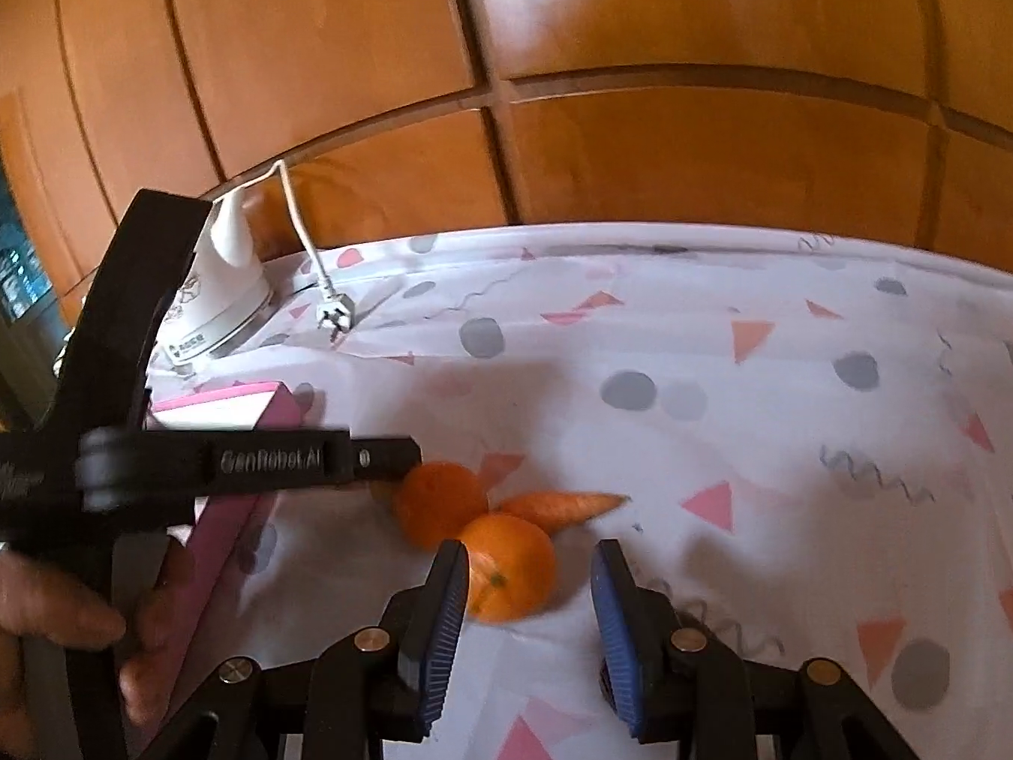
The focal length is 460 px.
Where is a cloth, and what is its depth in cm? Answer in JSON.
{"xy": [874, 458], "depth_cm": 18.3}
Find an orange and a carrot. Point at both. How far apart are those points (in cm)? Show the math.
Orange: at (511, 556), depth ≈ 15.2 cm
Carrot: at (548, 509), depth ≈ 19.2 cm
Gap across the image ≈ 1.7 cm
Depth gap = 19.2 − 15.2 = 4.0 cm
Total distance = √(gap across the image² + depth gap²) = √(1.7² + 4.0²) = 4.3 cm
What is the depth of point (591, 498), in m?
0.199
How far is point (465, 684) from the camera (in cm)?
14.9
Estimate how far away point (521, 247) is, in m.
0.384
